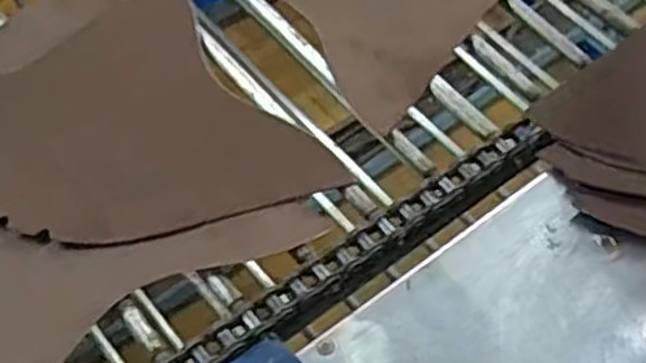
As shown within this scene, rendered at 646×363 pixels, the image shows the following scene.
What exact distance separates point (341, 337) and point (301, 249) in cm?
8.1

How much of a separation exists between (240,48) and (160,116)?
0.284 ft

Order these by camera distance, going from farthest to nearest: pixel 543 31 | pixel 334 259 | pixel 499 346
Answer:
pixel 543 31 → pixel 334 259 → pixel 499 346

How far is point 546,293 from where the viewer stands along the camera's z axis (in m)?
0.508

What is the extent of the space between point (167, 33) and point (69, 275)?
0.219 m

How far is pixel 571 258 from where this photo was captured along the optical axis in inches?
20.62

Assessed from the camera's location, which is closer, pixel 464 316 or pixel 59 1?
pixel 464 316

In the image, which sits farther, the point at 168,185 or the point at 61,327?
the point at 168,185

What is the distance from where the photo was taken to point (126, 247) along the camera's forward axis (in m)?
0.542

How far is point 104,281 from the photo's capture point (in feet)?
1.723

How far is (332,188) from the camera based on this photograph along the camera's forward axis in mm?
570

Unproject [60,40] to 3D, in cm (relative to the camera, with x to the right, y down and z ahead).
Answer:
(-19.9, -10.5, 63.9)

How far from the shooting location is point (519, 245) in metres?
0.531

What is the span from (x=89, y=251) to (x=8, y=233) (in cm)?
5.2

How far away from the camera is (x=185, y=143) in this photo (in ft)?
1.954

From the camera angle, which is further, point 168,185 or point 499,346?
point 168,185

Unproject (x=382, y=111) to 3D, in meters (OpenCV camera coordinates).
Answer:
(0.045, -0.052, 0.610)

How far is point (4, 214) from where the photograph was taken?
544mm

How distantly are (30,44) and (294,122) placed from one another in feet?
0.690

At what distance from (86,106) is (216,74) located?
0.098 metres

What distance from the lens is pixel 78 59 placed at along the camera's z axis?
630 mm

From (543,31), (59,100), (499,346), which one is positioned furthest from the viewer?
(543,31)

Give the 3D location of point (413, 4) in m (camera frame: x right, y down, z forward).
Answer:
(0.073, -0.141, 0.661)
